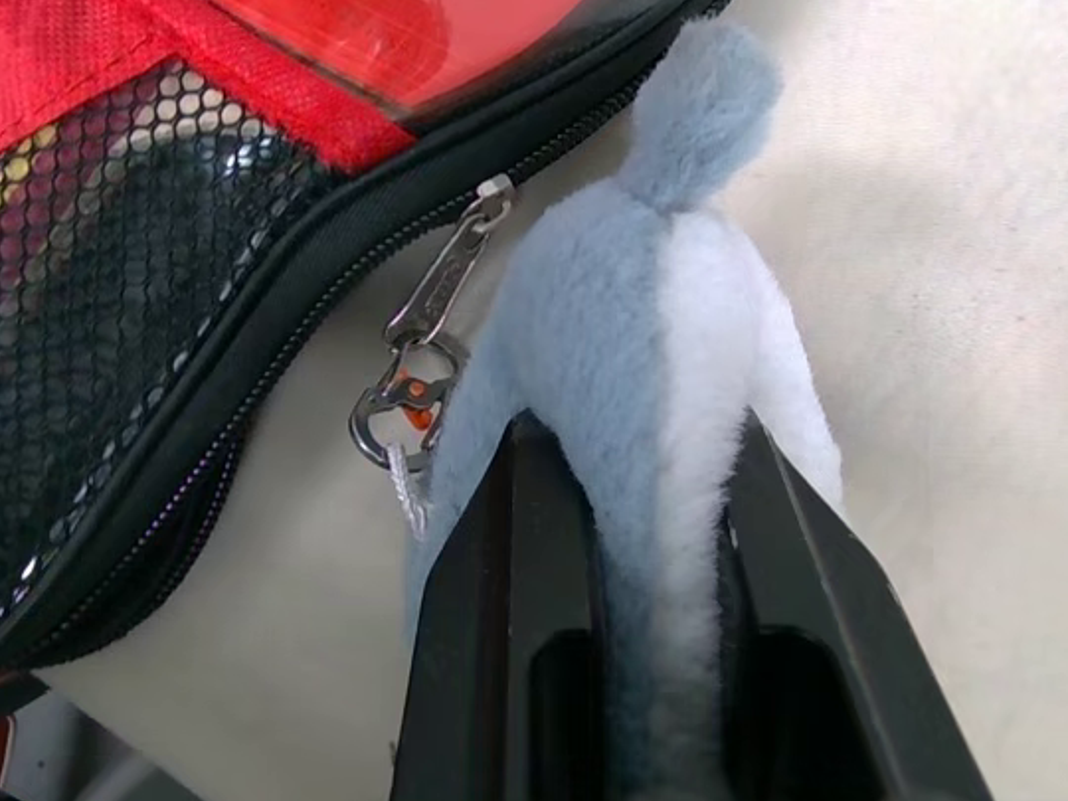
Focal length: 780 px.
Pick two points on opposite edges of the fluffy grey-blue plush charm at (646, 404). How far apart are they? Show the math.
Physical span ≈ 4.8 cm
Edge pixels: (474, 339), (841, 478)
Span in the image = √((841 - 474)² + (478 - 339)²) = 392 px
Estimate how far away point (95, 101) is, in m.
0.112
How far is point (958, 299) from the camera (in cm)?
11.6
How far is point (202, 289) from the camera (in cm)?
10.5
